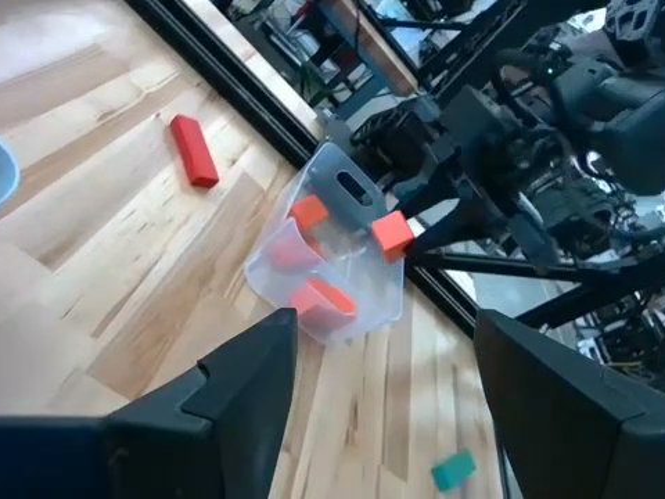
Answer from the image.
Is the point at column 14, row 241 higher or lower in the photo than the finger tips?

higher

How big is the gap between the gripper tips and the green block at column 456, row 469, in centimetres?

44.3 cm

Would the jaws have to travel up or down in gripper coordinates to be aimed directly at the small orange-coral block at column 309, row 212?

down

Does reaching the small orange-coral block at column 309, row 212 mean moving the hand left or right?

left

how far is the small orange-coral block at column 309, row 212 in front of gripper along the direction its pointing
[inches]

14.9 in

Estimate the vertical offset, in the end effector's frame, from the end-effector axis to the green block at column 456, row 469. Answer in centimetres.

32.9 cm down

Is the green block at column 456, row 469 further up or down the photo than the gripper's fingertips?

down

